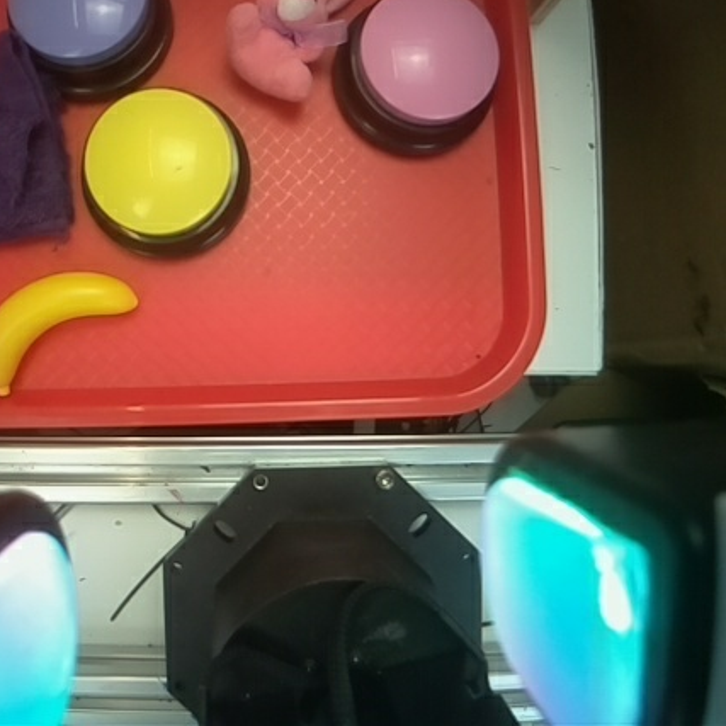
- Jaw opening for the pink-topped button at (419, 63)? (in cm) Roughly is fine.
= 7
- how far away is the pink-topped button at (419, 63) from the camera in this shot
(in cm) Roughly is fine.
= 27
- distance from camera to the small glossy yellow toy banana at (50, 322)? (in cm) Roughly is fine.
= 28
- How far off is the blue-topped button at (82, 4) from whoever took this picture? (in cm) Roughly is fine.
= 26
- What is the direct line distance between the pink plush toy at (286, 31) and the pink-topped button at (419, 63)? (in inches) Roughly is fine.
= 3
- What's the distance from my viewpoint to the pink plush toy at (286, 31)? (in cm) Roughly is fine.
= 28
